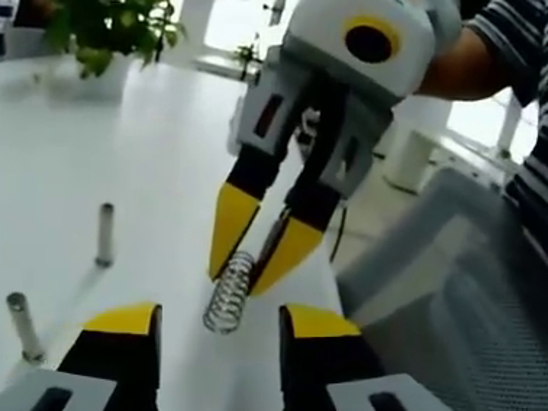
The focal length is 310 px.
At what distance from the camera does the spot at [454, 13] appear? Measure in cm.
11.2 centimeters.
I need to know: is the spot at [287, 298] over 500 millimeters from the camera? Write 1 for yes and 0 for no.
0
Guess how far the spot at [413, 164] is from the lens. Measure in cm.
352.9 centimeters.
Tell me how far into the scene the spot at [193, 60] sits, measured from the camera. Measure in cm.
440.3 centimeters.
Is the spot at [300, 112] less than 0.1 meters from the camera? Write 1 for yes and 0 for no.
0
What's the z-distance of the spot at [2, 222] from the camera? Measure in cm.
20.7 centimeters.
